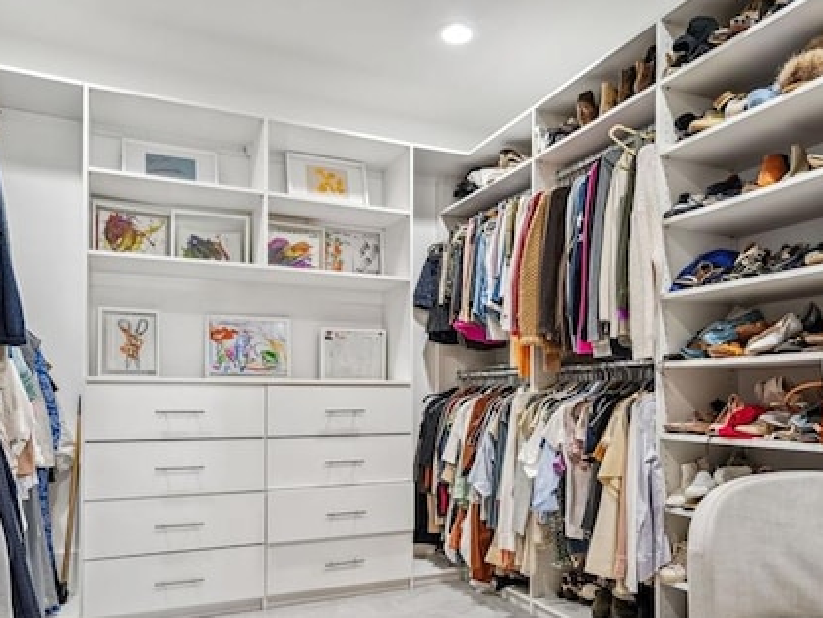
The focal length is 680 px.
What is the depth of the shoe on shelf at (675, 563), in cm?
235.7
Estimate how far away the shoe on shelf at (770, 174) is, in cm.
216.2
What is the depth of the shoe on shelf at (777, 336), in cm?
210.4
